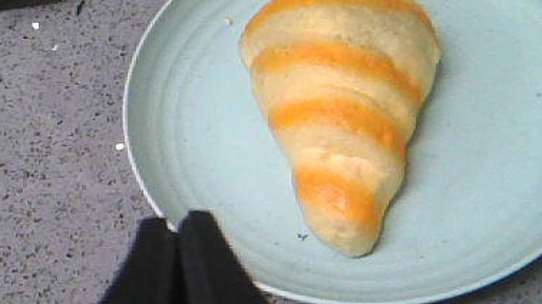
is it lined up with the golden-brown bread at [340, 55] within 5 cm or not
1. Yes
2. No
2. No

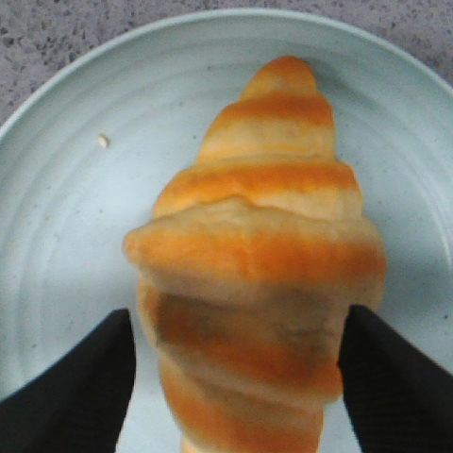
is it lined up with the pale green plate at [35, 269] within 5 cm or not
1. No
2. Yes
1. No

